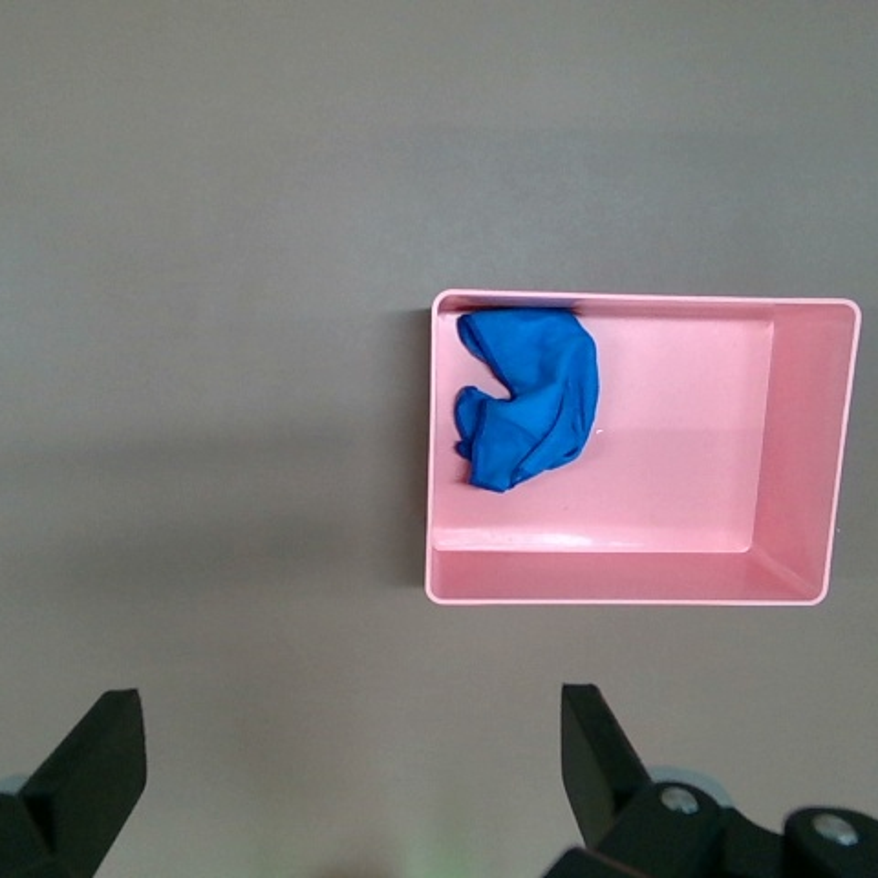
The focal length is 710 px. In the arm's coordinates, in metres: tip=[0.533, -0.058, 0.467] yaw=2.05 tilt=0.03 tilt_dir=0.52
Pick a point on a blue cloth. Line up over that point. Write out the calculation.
Blue cloth: pixel (527, 417)
Where the gripper would land: (381, 430)
Error right in the image ≈ 0.121 m
Error up in the image ≈ 0.015 m
Image right, in the arm's axes = (cos(yaw), sin(yaw)) = (cos(2.05), sin(2.05)) = (-0.461, 0.887)
Image up, in the arm's axes = (-sin(yaw), cos(yaw)) = (-0.887, -0.461)
Move = error right × image right + error up × image up = 0.121 × (-0.461, 0.887) + 0.015 × (-0.887, -0.461) = (-0.069, 0.100) m
New position = tip + move = (0.533, -0.058) + (-0.069, 0.100) = (0.464, 0.042) m
Distance to move = √((-0.069)² + 0.100²) = 0.121 m
Lined up before the move (within 0.02 m)? 0.121 ≥ 0.02, so no
